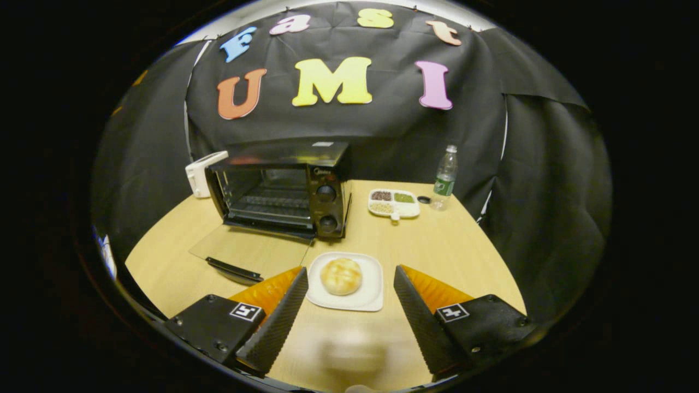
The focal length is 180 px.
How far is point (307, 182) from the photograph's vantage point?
12.65 inches

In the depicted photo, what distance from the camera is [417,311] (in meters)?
0.081

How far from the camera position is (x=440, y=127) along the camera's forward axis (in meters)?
0.651

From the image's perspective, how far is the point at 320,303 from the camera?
0.242 m

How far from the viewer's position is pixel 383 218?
485 mm

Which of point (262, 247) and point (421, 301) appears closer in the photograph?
point (421, 301)

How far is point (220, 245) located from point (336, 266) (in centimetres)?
31.1

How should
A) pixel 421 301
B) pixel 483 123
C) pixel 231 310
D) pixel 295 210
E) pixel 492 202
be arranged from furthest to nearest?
1. pixel 492 202
2. pixel 483 123
3. pixel 295 210
4. pixel 421 301
5. pixel 231 310

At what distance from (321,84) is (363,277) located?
80.6cm

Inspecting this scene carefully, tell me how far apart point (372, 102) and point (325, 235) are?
62.2 centimetres

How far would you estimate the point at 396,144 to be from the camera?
0.700 m

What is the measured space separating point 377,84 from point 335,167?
23.38 inches

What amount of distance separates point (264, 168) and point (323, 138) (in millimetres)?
447

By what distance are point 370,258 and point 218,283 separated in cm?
34.0

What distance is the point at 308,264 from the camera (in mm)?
335

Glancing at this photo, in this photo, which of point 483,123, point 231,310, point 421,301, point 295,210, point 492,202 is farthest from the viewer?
point 492,202

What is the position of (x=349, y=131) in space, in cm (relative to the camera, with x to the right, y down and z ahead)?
(-0.1, -32.3, 68.1)

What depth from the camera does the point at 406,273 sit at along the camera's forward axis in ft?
0.421

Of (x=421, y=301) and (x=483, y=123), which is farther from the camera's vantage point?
(x=483, y=123)

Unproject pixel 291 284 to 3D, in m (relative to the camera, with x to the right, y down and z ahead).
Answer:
(-0.044, 0.073, 0.113)

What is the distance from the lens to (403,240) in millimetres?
402

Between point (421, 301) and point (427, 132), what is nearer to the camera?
point (421, 301)

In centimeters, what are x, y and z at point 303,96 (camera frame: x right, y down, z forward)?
(-20.1, -50.9, 61.5)
